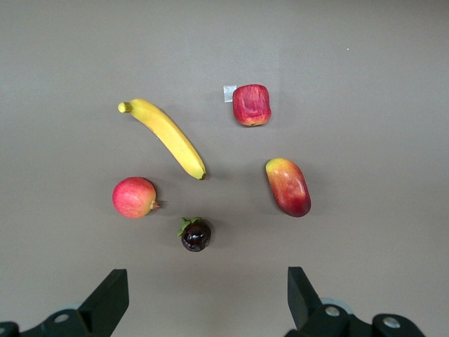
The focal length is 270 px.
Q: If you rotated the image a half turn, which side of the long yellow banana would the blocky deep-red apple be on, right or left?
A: left
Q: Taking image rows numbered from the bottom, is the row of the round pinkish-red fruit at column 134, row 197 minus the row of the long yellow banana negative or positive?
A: negative
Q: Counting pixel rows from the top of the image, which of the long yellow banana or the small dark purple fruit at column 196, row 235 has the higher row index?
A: the small dark purple fruit
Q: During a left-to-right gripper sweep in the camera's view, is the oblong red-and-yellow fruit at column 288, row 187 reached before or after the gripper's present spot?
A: after
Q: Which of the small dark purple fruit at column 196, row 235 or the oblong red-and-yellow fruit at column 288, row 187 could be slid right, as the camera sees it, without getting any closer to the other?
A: the oblong red-and-yellow fruit
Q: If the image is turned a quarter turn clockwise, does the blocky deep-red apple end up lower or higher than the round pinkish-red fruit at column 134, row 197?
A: lower
